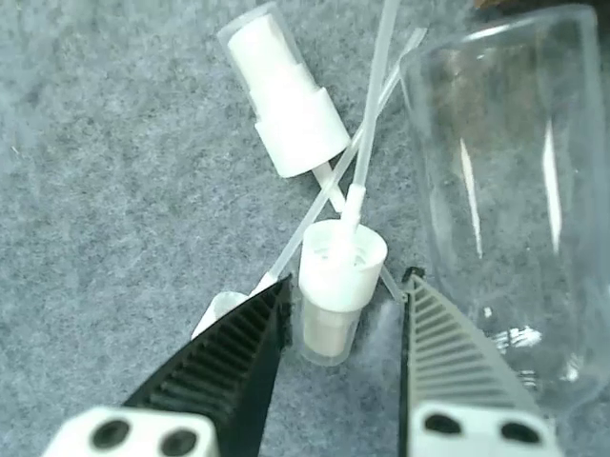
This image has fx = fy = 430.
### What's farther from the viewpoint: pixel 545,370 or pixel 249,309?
pixel 545,370

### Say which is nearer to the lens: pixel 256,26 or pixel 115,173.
pixel 256,26

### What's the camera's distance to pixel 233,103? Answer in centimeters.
13.2

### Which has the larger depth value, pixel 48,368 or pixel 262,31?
pixel 48,368

